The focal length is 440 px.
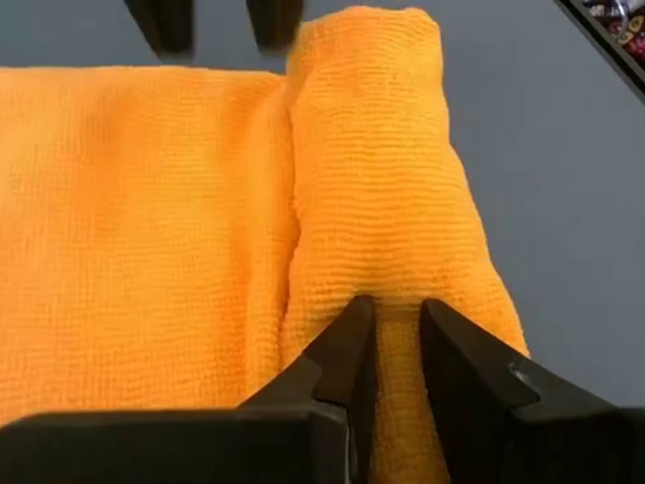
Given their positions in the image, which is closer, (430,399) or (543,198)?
(430,399)

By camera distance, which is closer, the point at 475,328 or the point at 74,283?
the point at 475,328

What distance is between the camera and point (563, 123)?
0.148 meters

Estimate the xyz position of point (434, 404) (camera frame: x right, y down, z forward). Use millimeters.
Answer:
(24, 34, 90)

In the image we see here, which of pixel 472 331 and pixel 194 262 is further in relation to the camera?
pixel 194 262

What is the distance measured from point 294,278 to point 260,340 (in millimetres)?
18

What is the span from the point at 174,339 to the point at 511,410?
88 mm

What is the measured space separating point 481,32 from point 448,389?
0.144 m

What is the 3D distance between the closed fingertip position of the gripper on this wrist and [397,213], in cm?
2.7

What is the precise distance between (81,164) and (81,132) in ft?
0.041

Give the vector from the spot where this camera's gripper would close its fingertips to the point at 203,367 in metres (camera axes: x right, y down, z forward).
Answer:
(-0.049, 0.012, 0.006)

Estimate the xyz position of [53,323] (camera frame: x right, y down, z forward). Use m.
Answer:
(-0.070, 0.021, 0.118)

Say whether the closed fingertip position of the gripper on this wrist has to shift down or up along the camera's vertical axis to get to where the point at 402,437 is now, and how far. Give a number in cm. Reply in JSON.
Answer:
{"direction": "down", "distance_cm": 2.3}

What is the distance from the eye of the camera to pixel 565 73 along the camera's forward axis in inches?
6.24

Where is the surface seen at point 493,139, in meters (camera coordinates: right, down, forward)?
(0.059, -0.035, 0.144)

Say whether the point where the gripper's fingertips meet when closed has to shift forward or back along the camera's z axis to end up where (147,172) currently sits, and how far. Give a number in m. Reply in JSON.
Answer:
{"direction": "forward", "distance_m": 0.032}

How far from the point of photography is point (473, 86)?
154 mm

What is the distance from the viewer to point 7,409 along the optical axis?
0.359 feet

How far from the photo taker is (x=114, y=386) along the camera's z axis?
0.367ft

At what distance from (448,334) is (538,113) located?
0.106 m

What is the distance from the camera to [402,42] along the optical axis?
5.11 inches

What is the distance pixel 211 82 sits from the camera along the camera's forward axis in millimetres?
153

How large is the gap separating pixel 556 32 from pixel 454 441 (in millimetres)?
166

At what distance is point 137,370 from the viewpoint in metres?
0.113

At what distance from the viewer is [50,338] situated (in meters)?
0.116
